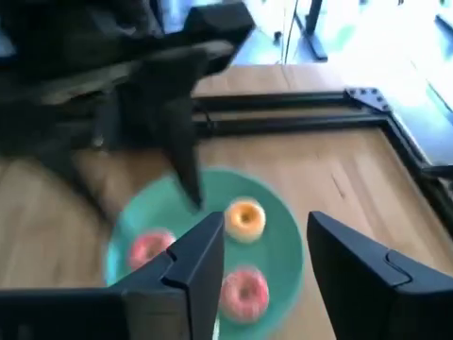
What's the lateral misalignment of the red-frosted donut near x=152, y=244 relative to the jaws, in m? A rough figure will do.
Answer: 0.09 meters to the left
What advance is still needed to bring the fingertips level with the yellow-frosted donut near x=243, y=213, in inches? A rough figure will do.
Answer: 7 inches
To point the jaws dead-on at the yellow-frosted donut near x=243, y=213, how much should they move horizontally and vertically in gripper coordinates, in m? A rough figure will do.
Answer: 0.01 meters to the left, 0.10 meters down
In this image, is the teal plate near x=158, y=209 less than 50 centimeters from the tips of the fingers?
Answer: yes
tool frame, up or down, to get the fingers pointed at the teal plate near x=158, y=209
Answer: down
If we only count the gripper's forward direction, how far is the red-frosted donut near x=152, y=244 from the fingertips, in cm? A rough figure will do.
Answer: 15 centimeters
